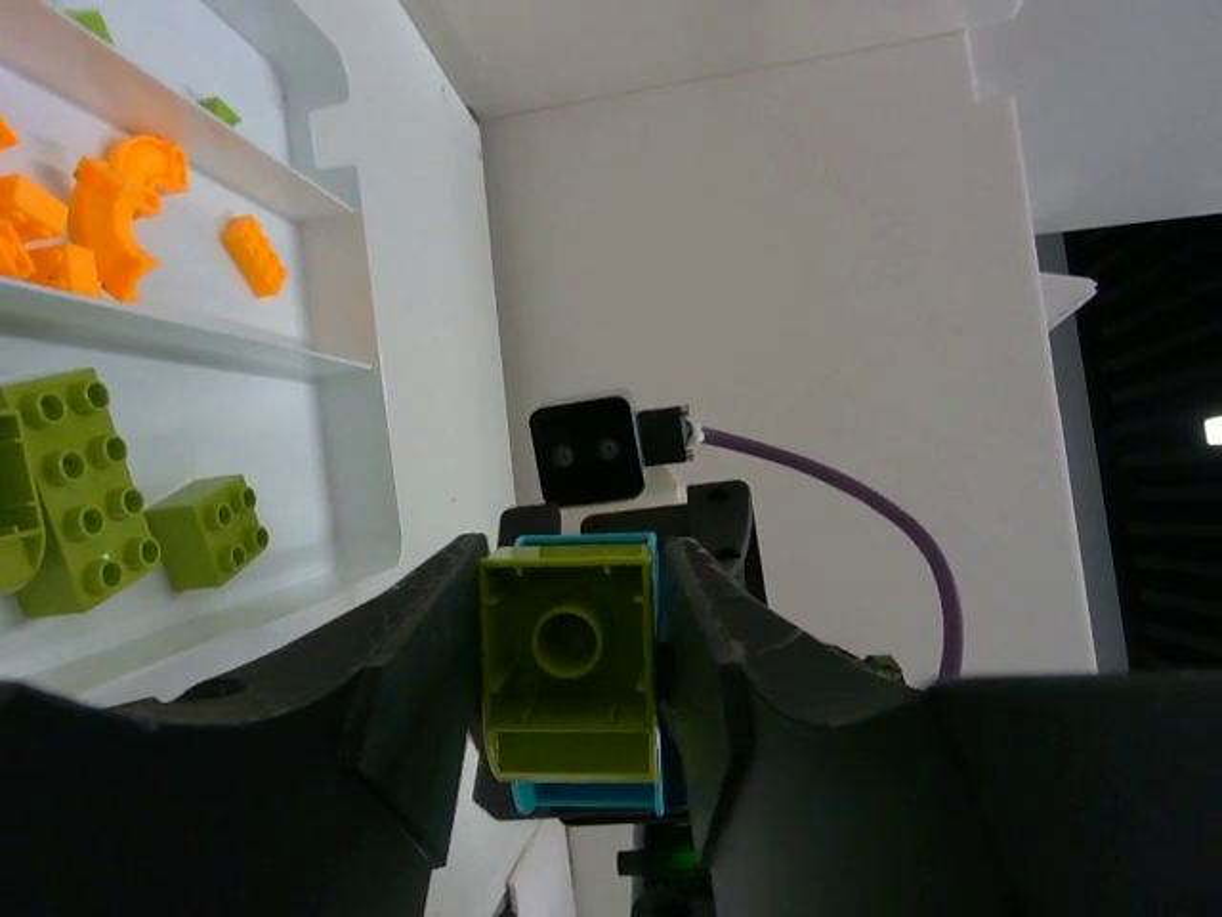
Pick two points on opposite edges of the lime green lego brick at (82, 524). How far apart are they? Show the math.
Physical span ≈ 6.5 cm
Edge pixels: (66, 373), (92, 606)
Span in pixels = √((92 − 66)² + (606 − 373)²) = 234 px
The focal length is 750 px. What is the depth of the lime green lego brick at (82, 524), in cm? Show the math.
Depth = focal length × physical span ÷ span in pixels = 750 × 6.5 ÷ 234 = 20.8 cm
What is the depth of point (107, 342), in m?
0.24
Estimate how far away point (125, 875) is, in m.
0.04
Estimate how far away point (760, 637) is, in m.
0.09
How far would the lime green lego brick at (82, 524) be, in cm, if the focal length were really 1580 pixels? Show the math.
Depth = focal length × physical span ÷ span in pixels = 1580 × 6.5 ÷ 234 = 43.9 cm
